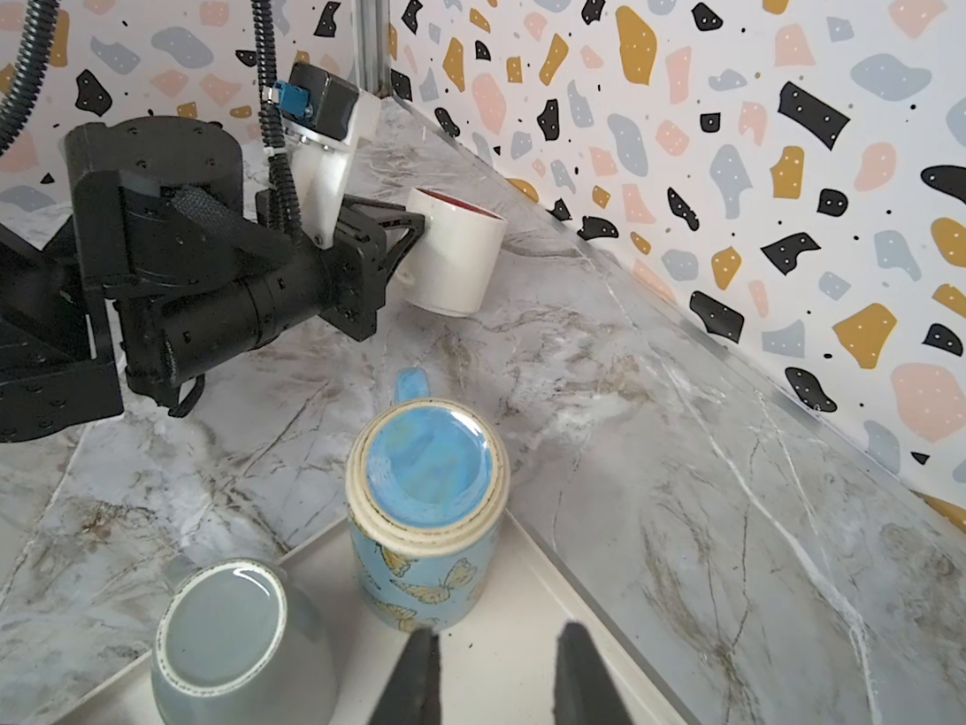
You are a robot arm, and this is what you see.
Q1. how far forward must the claw go to be level with the upside-down blue butterfly mug at x=425, y=518
A1. Approx. 152 mm.

Q2. State whether the upside-down blue butterfly mug at x=425, y=518 appears left or right of the gripper.
A2. Left.

